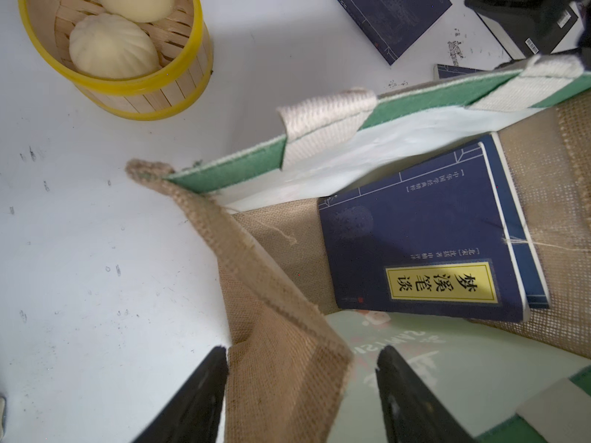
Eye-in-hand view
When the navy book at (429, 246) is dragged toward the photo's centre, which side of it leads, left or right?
left
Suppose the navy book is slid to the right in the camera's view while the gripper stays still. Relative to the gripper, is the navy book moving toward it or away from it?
away from it
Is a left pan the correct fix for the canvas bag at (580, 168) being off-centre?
no
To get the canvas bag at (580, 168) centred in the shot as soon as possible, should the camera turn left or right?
right
